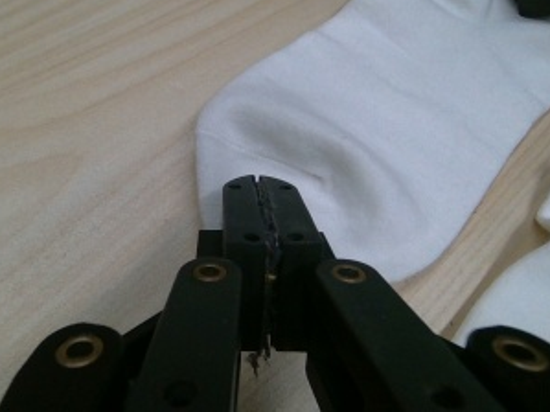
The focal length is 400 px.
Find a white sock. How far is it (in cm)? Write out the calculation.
Pixel: (383, 113)
Edges: (303, 37), (479, 196)
Span in the image = sqrt((479 - 303)^2 + (196 - 37)^2) = 237 px
True span: about 8.3 cm
Depth = focal length * true span / span in the image = 400 * 8.3 / 237 = 14.0 cm
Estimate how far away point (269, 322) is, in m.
0.078
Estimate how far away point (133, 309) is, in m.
0.102
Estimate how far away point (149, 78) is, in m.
0.136
